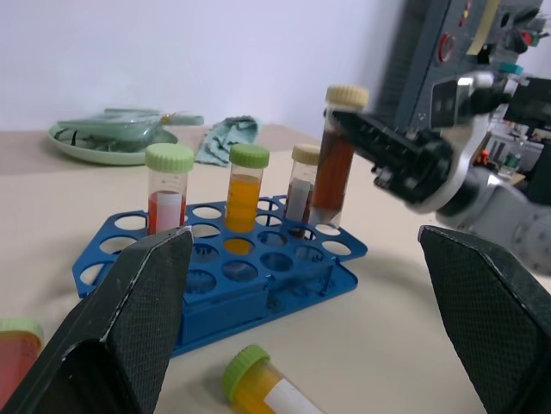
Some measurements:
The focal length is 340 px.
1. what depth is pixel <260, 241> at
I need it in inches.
12.5
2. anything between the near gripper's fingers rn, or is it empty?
Empty, not holding anything.
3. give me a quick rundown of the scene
A blue rack with several capped tubes of coloured liquid sits on a light tabletop, and another robot arm on the right has its gripper at a brown-filled tube. More green-capped tubes lie in the foreground near the dark fingers of the camera's own gripper. A pale green plate and a bluish cloth are at the back of the table.
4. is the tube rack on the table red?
No, the rack is blue.
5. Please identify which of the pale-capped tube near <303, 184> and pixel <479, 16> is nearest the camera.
pale-capped tube near <303, 184>
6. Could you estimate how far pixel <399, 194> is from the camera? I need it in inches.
10.9
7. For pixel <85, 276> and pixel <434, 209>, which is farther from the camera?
pixel <434, 209>
